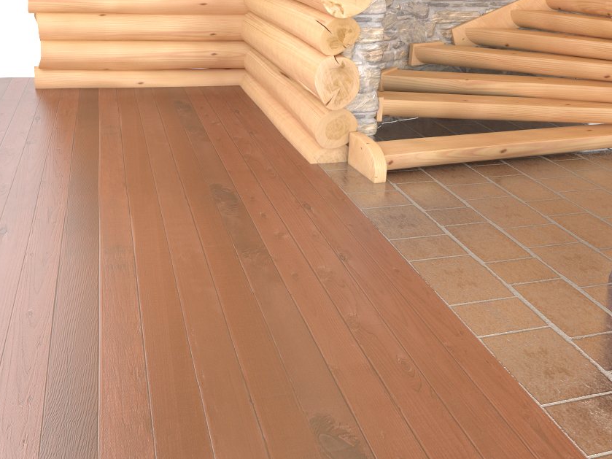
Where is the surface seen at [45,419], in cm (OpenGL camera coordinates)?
(-99, -73, -252)

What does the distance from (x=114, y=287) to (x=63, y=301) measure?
0.26 metres

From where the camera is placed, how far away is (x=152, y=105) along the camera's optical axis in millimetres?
6962

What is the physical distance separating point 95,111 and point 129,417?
4.78m

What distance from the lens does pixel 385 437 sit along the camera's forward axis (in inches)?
96.9

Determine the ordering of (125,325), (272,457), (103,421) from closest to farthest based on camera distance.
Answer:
(272,457) < (103,421) < (125,325)

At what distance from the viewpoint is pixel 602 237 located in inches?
166

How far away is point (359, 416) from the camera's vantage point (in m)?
2.57

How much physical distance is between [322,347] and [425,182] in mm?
2419

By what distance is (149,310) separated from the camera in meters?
3.25

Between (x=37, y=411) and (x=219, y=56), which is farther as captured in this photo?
(x=219, y=56)

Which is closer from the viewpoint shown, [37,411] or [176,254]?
[37,411]

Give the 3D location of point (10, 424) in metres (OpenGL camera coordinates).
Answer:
(-1.11, -0.74, -2.49)

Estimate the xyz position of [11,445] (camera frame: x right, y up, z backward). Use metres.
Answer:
(-1.07, -0.78, -2.39)

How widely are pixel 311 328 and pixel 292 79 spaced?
3713 millimetres

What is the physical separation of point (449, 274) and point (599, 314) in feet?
2.68

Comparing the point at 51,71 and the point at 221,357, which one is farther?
the point at 51,71

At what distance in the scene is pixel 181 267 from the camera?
12.0ft

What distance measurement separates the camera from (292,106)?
5.91 meters

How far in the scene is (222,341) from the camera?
302cm

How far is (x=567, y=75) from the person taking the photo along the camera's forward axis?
6.19 metres

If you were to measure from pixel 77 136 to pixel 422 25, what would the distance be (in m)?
3.49

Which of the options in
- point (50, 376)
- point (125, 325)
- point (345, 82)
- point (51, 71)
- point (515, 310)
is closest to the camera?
point (50, 376)
